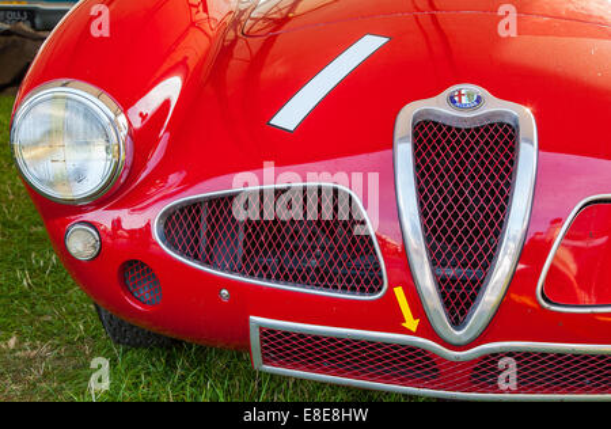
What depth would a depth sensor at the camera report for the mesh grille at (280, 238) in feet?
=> As far as I can tell, the mesh grille at (280, 238) is 5.2 ft from the camera.
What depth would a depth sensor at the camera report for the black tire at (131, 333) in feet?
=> As far as I can tell, the black tire at (131, 333) is 6.3 ft from the camera.
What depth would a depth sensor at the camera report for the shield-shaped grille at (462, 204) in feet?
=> As far as I can tell, the shield-shaped grille at (462, 204) is 5.0 ft from the camera.
